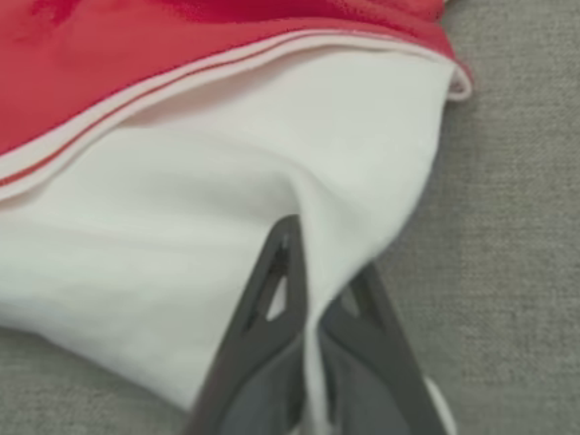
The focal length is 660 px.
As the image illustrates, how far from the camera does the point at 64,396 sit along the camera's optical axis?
145 mm

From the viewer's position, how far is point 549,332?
0.403 ft

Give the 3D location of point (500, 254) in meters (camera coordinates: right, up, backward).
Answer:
(0.042, -0.007, -0.132)

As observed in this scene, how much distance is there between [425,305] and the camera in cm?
13.2

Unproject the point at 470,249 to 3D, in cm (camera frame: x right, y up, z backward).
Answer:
(3.7, -0.6, -13.5)

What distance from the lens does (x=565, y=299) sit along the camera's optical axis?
0.410 ft

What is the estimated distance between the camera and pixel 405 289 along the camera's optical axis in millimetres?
134

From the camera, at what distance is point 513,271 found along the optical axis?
13.0 cm

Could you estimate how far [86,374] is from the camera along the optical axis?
14.6 centimetres

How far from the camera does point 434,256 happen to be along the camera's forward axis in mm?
136

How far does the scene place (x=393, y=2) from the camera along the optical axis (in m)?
0.16
